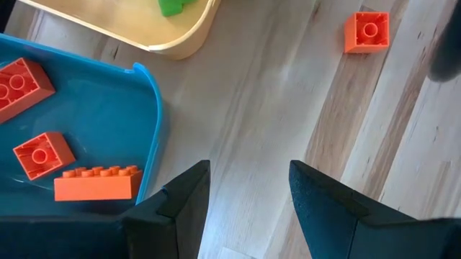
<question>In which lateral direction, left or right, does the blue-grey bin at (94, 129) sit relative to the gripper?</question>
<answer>left</answer>
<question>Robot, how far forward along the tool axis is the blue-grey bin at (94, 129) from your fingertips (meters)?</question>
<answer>0.116 m</answer>
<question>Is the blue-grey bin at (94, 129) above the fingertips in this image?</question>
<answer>yes</answer>
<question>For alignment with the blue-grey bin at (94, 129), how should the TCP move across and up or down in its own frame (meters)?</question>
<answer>left: 0.145 m and down: 0.020 m</answer>
